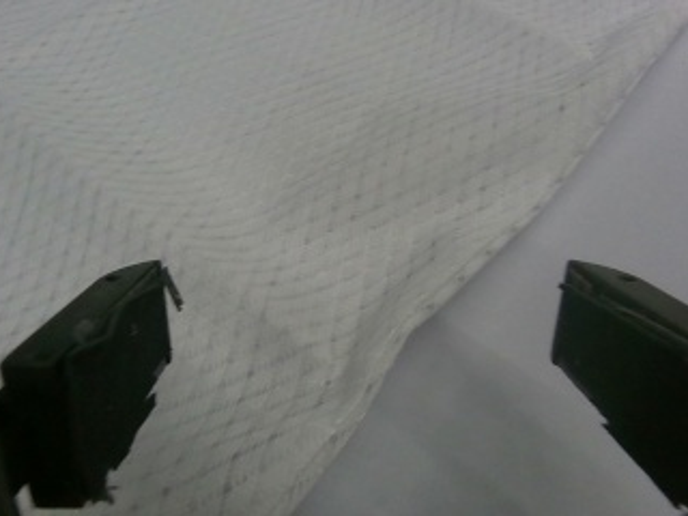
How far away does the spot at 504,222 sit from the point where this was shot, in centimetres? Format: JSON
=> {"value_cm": 15.5}
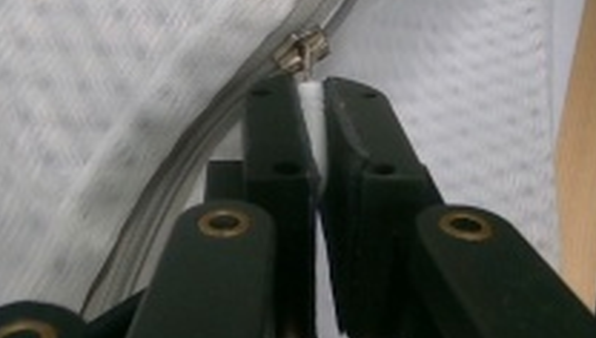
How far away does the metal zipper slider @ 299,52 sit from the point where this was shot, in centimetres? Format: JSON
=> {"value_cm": 13.0}
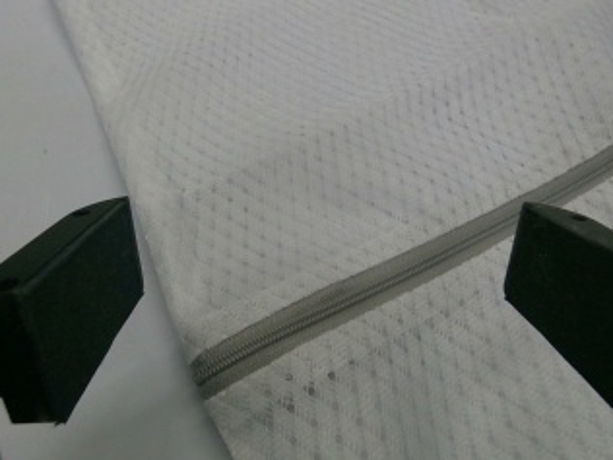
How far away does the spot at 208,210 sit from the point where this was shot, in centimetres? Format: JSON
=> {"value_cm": 15.2}
